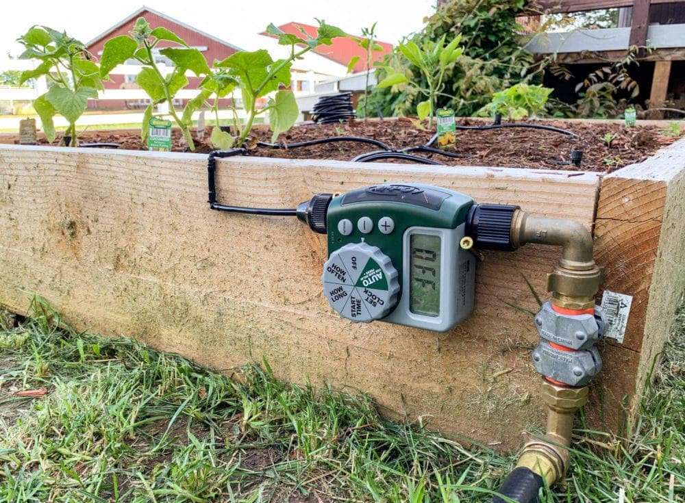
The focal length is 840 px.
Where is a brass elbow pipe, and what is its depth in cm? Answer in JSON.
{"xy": [572, 260], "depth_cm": 68.8}
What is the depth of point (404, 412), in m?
0.855
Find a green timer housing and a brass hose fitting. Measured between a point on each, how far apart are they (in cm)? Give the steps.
Green timer housing: at (400, 256), depth ~ 73.9 cm
Brass hose fitting: at (556, 434), depth ~ 73.0 cm
Difference in the image plane ~ 20.5 cm
Depth difference = 73.9 - 73.0 = 0.9 cm
Distance = sqrt(difference in the image plane**2 + depth difference**2) = sqrt(20.5**2 + 0.9**2) = 20.5 cm
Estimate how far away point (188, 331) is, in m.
0.999
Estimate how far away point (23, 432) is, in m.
0.868
